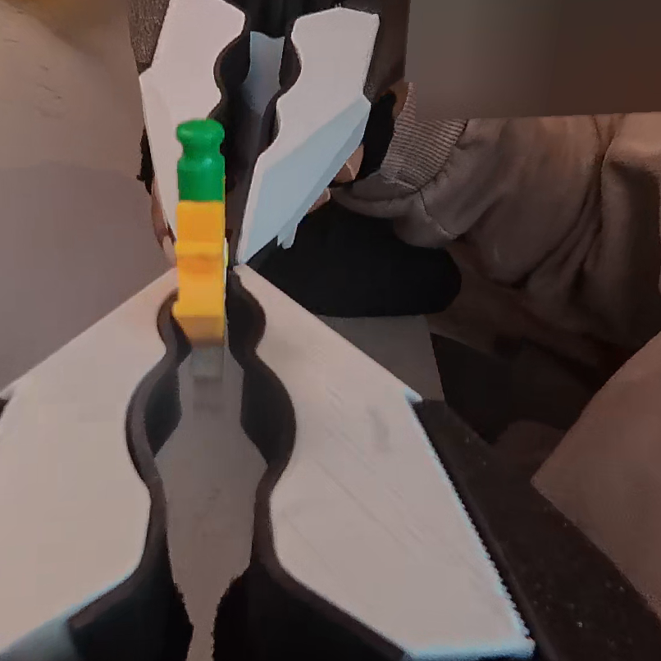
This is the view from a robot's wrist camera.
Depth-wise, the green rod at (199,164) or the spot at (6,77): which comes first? Of the green rod at (199,164) and the spot at (6,77), the shallower in depth is the green rod at (199,164).
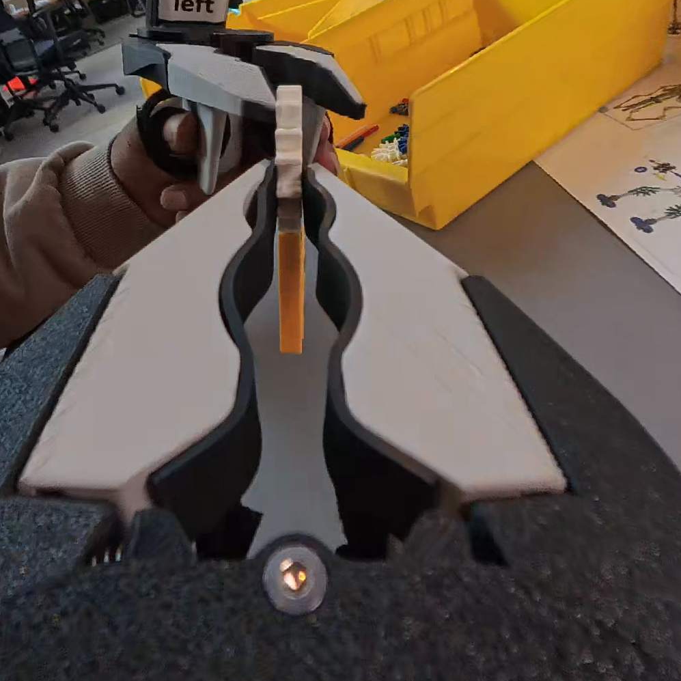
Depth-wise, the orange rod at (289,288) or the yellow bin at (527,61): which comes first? Of the orange rod at (289,288) and the yellow bin at (527,61), the shallower in depth is the orange rod.
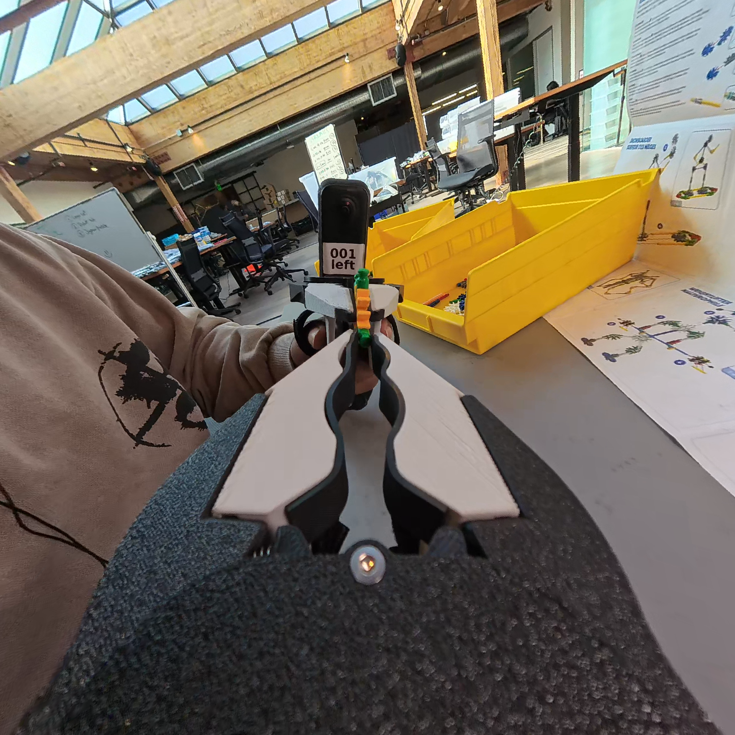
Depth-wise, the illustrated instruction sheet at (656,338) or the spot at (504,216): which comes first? Of the illustrated instruction sheet at (656,338) and the spot at (504,216), the shallower in depth is the illustrated instruction sheet at (656,338).
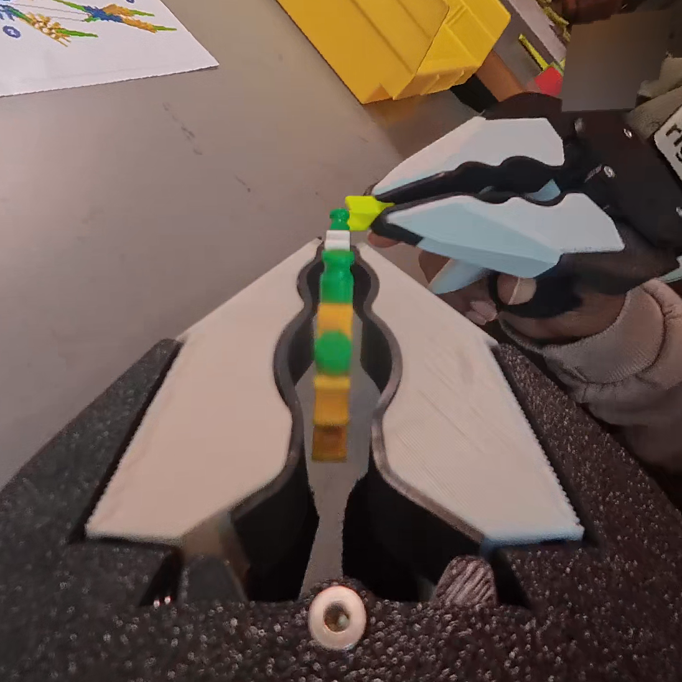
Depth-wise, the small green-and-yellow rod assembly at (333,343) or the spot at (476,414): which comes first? Of the small green-and-yellow rod assembly at (333,343) and the spot at (476,414), the shallower in depth is the spot at (476,414).
